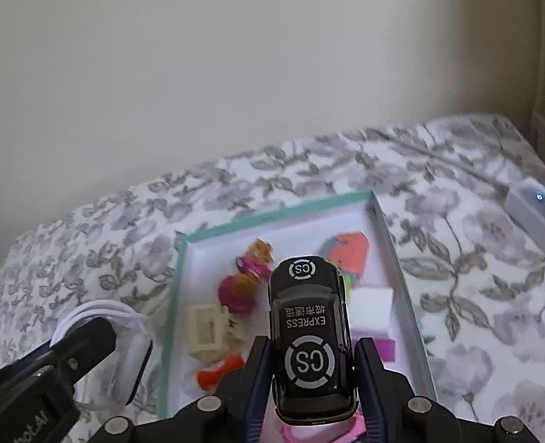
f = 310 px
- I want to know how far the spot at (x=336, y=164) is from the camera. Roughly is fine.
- 42 cm.
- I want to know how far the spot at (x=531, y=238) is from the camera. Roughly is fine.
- 25 cm.
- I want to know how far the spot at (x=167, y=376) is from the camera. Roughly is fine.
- 26 cm.
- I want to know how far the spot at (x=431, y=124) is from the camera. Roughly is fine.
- 43 cm.
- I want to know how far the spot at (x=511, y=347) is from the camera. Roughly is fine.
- 19 cm.
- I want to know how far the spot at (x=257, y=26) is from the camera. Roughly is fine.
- 40 cm.
